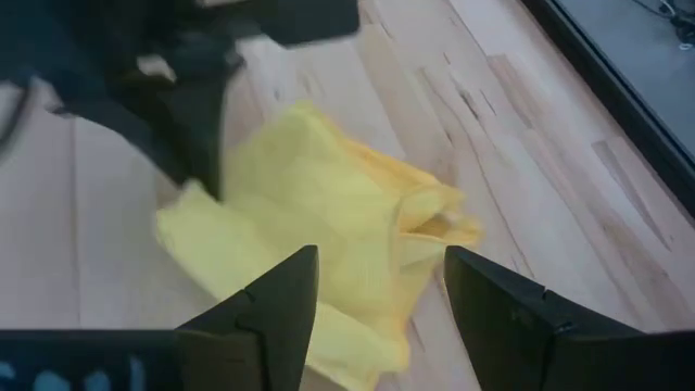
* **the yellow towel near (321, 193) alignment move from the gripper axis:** Left by 2.8 cm, down by 2.2 cm
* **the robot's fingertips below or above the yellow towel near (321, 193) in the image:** Below
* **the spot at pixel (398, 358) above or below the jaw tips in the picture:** Below
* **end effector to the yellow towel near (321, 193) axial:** 11.9 cm
